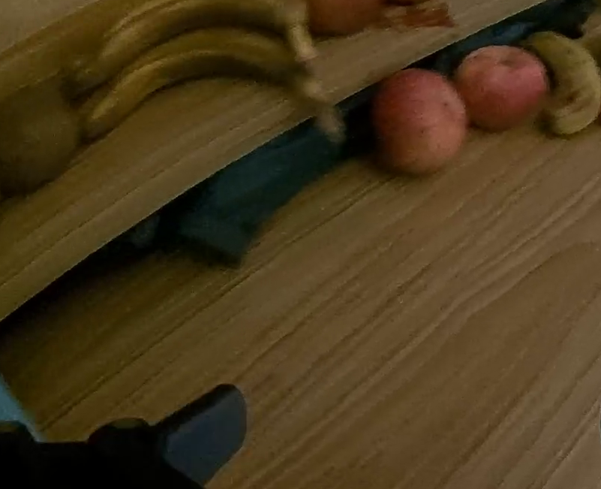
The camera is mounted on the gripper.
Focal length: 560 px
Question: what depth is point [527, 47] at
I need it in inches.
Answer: 17.6 inches

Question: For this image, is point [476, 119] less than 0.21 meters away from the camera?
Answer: No

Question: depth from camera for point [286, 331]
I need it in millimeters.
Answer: 300 millimeters

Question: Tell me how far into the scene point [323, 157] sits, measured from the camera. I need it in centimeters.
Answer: 35.7 centimeters

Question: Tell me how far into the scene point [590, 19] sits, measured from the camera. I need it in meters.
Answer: 0.497 meters

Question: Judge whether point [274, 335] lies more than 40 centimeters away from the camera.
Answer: No

